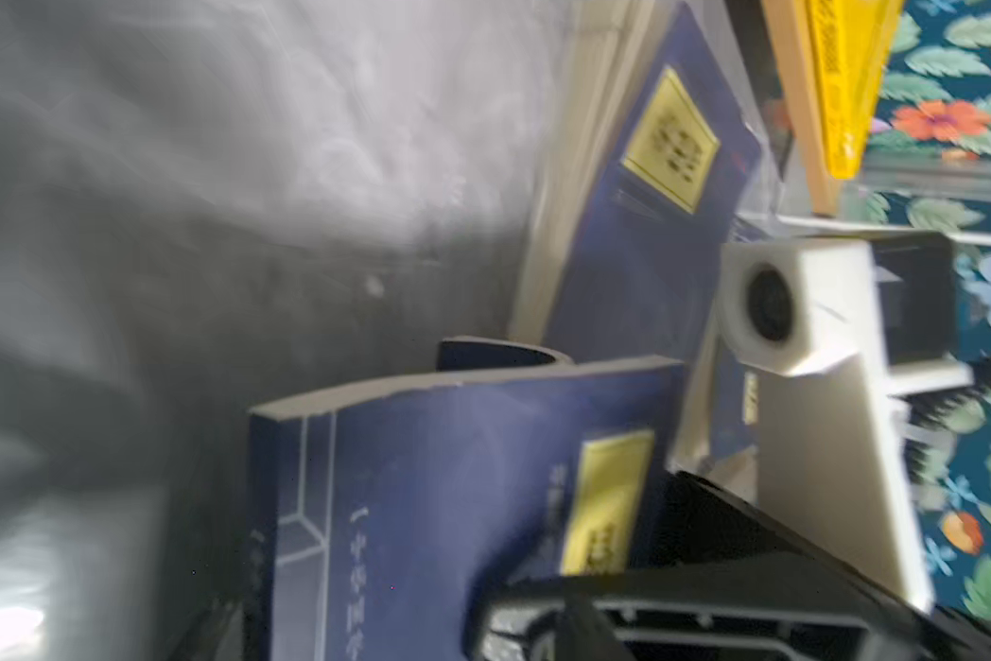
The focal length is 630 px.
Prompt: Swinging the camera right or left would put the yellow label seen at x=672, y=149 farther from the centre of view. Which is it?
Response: left

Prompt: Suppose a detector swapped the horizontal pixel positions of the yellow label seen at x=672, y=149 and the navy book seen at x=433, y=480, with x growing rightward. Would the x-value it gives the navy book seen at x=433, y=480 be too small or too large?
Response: too large

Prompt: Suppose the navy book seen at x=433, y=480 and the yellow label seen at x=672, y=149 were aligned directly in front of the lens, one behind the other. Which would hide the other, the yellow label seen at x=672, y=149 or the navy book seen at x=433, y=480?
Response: the navy book

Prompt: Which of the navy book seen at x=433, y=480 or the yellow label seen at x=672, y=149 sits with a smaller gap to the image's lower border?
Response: the navy book

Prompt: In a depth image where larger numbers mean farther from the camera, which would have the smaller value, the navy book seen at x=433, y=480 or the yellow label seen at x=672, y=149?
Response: the navy book

